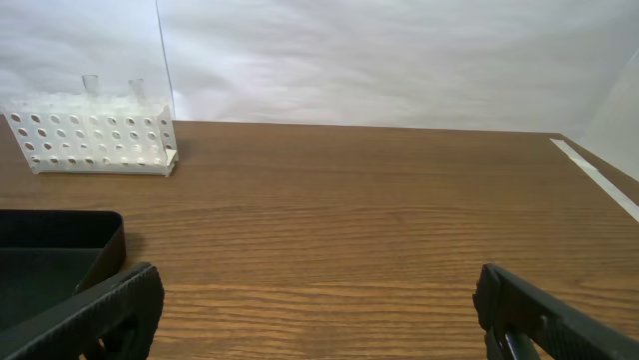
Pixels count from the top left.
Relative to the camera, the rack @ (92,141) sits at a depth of 415 millimetres.
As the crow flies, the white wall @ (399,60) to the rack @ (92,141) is 492 millimetres.
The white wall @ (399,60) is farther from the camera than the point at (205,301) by 294 millimetres.
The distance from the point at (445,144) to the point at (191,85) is 467 millimetres.
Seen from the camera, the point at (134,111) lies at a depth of 404 millimetres.
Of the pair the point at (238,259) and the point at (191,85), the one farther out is the point at (191,85).
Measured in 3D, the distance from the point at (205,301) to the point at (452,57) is 557 millimetres.
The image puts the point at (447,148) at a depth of 577 millimetres.
